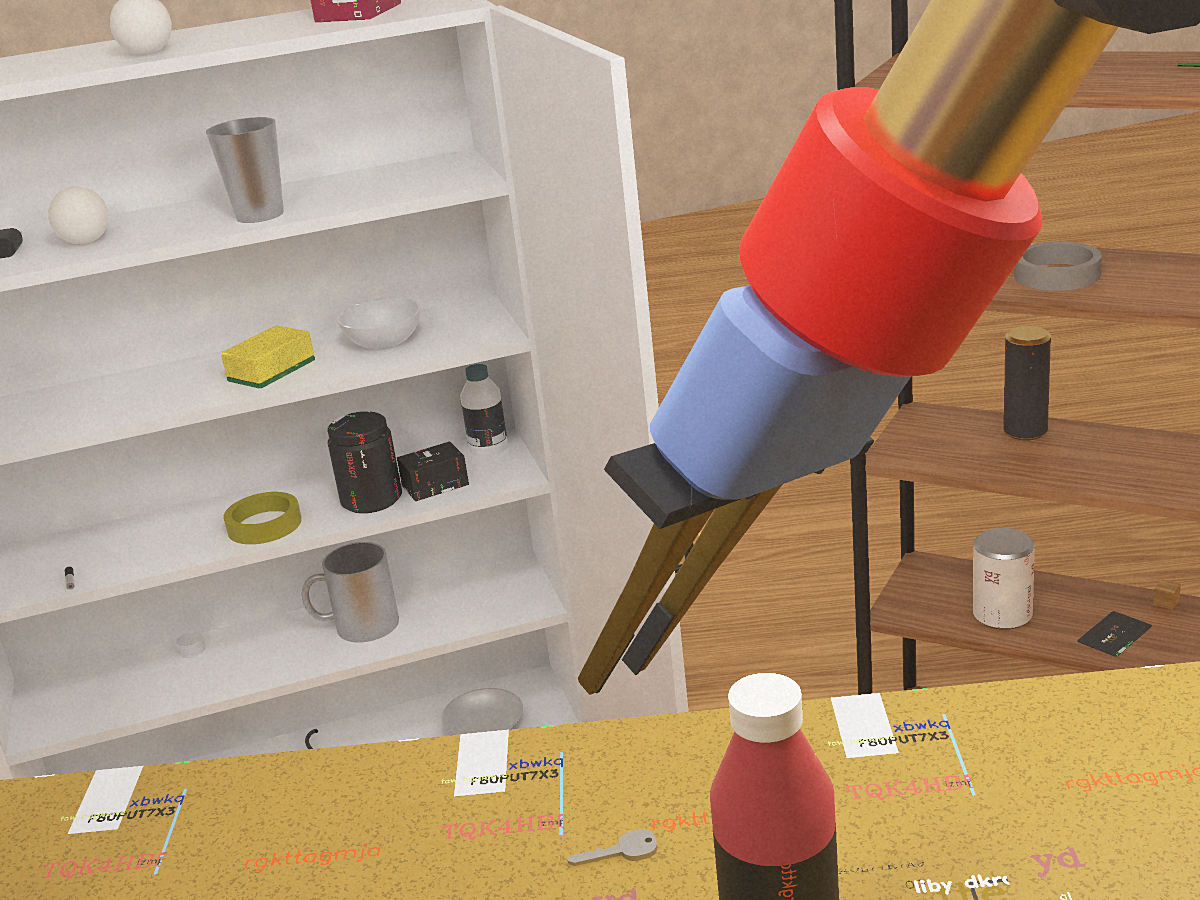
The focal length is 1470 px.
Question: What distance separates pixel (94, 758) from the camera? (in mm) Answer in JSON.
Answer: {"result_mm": 2127}

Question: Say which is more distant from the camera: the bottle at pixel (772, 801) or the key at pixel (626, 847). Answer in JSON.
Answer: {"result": "key"}

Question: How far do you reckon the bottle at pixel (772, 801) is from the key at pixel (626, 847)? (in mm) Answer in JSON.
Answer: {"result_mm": 191}

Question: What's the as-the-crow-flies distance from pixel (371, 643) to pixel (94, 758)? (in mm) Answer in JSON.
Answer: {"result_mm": 466}

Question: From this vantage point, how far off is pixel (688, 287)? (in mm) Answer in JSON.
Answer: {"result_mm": 3749}

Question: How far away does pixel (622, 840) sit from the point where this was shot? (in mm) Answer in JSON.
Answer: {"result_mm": 781}

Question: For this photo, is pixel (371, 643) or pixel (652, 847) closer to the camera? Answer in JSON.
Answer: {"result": "pixel (652, 847)"}

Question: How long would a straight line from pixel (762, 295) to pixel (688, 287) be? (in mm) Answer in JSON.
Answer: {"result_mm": 3399}

